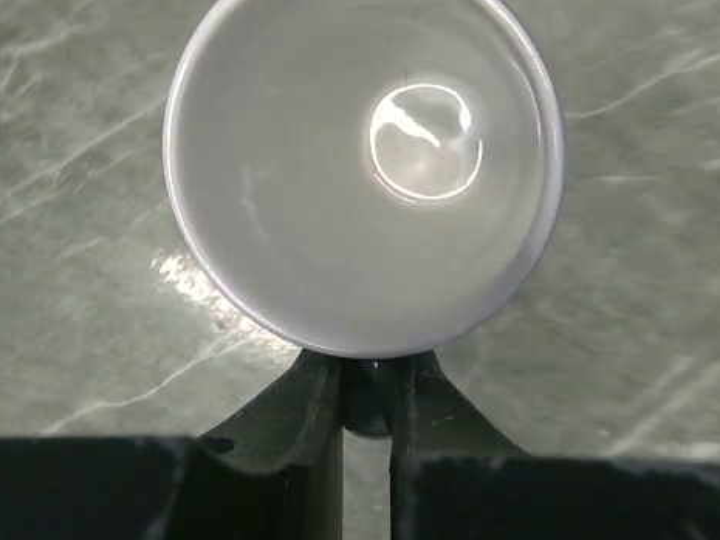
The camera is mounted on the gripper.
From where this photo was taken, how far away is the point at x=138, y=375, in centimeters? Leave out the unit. 27.8
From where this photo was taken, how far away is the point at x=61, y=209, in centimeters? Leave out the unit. 27.2
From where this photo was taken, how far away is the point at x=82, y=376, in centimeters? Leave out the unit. 28.0
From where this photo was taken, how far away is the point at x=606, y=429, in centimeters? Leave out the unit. 26.7
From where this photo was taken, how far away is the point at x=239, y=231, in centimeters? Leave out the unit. 11.0
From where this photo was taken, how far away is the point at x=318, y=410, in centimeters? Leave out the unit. 9.1
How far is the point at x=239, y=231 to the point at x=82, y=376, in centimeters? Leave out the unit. 20.5
